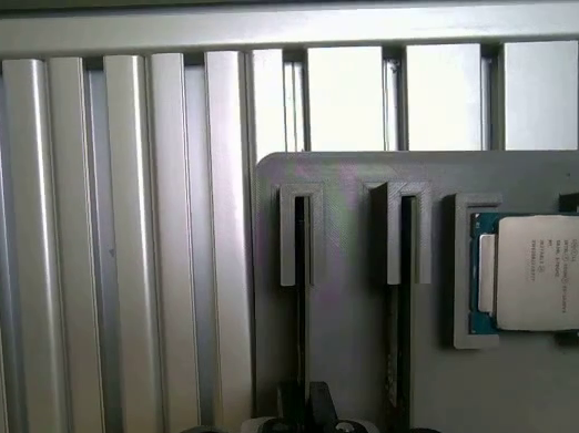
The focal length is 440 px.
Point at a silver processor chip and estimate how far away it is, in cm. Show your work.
Pixel: (548, 254)
Endpoints: (546, 330), (548, 214)
Size in pixels = √((548 − 546)² + (330 − 214)²) = 116 px
Actual size ≈ 4.1 cm
Distance = focal length × actual size ÷ size in pixels = 440 × 4.1 ÷ 116 = 15.6 cm
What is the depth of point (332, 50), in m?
0.17
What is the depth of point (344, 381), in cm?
17.0
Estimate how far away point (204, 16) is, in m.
0.17
